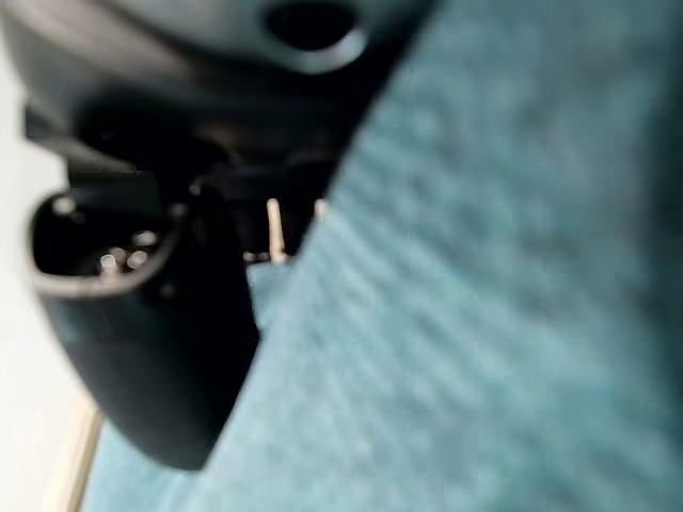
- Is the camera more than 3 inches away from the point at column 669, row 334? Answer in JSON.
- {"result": false}
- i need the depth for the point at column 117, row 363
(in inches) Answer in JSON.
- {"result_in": 2.6}
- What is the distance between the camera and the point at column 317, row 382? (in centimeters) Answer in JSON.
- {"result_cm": 6.0}
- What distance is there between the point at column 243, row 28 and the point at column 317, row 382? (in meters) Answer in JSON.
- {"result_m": 0.056}
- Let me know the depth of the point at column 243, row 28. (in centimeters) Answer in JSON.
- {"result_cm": 4.2}
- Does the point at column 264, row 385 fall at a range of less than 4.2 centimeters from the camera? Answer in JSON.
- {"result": false}
